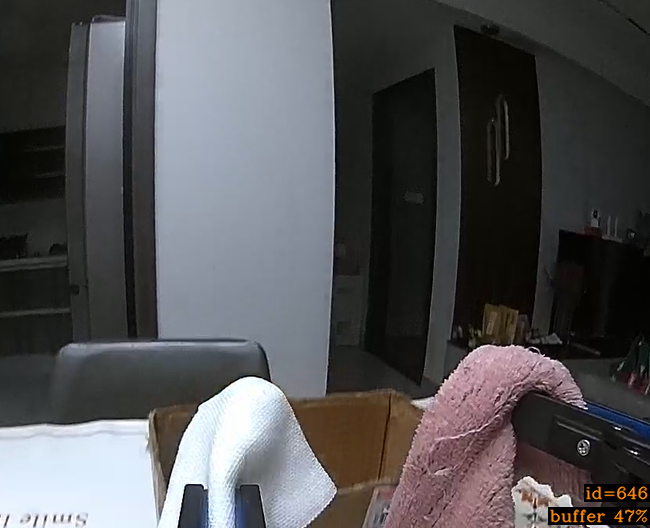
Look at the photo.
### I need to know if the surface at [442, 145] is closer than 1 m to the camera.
Nope.

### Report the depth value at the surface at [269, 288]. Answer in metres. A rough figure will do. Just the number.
1.5

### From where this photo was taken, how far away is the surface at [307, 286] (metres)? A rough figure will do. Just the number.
1.6

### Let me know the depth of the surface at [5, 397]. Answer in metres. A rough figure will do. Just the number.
2.2

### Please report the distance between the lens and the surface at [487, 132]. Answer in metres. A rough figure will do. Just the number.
2.7

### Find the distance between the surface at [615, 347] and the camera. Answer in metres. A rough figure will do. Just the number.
3.0

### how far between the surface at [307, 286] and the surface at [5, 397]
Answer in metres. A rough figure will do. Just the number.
1.9

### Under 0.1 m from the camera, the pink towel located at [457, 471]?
Nope.

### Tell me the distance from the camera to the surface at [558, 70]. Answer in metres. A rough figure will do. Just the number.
2.9

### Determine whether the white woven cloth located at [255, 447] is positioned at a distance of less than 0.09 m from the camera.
Nope.

